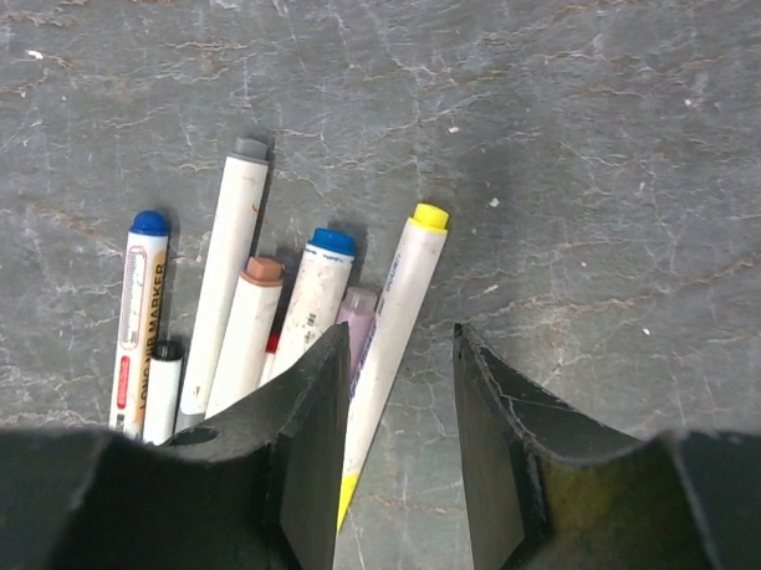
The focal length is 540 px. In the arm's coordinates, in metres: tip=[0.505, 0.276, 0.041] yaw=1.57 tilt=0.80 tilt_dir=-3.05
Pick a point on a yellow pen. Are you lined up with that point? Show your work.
Yellow pen: pixel (399, 297)
Where the gripper would land if lowered straight down: (408, 321)
Gap right in the picture ≈ -0.003 m
Gap up in the picture ≈ 0.008 m
Picture right, in the arm's axes = (cos(yaw), sin(yaw)) = (cos(1.57), sin(1.57)) = (0.001, 1.000)
Picture up, in the arm's axes = (-sin(yaw), cos(yaw)) = (-1.000, 0.001)
Move = gap right × picture right + gap up × picture up = -0.003 × (0.001, 1.000) + 0.008 × (-1.000, 0.001) = (-0.008, -0.003) m
Target = tip + move = (0.505, 0.276) + (-0.008, -0.003) = (0.497, 0.273) m
Distance to move = √((-0.008)² + (-0.003)²) = 0.009 m
Lined up (within 0.02 m)? 0.009 < 0.02, so yes
